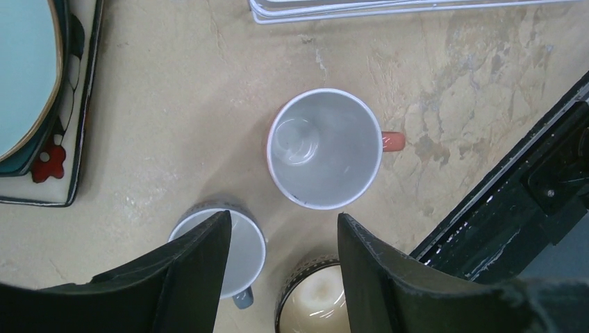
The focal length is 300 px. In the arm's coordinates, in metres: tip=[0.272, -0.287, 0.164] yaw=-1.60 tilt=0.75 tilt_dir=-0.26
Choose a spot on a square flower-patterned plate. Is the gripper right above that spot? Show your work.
Square flower-patterned plate: at (46, 187)
Where the gripper would land: (258, 174)
Gap right in the image ≈ -0.173 m
Gap up in the image ≈ -0.004 m
Image right, in the arm's axes = (cos(yaw), sin(yaw)) = (cos(-1.60), sin(-1.60)) = (-0.029, -1.000)
Image up, in the arm's axes = (-sin(yaw), cos(yaw)) = (1.000, -0.029)
Move = gap right × image right + gap up × image up = -0.173 × (-0.029, -1.000) + (-0.004) × (1.000, -0.029) = (0.001, 0.173) m
New position = tip + move = (0.272, -0.287) + (0.001, 0.173) = (0.273, -0.114) m
Distance to move = √(0.001² + 0.173²) = 0.173 m
Lined up (within 0.02 m)? 0.173 ≥ 0.02, so no
